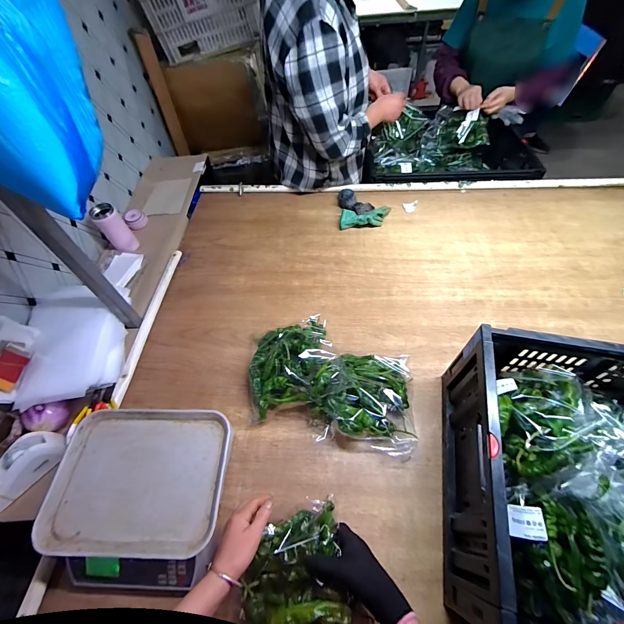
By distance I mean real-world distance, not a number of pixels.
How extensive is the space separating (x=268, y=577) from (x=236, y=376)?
14.97 inches

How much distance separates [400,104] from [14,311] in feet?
4.08

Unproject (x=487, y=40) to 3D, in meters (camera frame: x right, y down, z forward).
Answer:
(0.653, -1.008, 1.138)

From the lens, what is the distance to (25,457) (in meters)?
0.62

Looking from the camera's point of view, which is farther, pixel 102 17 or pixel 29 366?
pixel 102 17

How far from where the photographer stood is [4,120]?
317 millimetres

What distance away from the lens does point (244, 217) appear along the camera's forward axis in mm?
1073

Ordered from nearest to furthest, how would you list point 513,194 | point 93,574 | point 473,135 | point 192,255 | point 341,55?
point 93,574, point 341,55, point 192,255, point 513,194, point 473,135

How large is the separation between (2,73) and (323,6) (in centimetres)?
68.2

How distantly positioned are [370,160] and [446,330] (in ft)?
2.38

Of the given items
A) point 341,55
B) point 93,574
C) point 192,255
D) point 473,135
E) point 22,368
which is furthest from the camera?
point 473,135

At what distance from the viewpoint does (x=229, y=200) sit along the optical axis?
110.9 centimetres

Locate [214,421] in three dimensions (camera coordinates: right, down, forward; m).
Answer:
(-0.183, 0.206, 0.576)

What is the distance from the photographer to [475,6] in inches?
43.92

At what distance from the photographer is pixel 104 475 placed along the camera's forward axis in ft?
1.76

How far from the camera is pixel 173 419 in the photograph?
1.902 feet

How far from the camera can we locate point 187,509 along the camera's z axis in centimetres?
49.5

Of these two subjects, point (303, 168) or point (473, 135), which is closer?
point (303, 168)

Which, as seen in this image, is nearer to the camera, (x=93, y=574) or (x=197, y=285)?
(x=93, y=574)

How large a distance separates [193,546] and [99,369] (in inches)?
17.34

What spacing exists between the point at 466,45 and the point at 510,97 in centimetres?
27.6

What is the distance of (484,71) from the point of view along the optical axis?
3.948 ft

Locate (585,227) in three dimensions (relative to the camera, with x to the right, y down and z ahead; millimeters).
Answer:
(861, -265, 963)
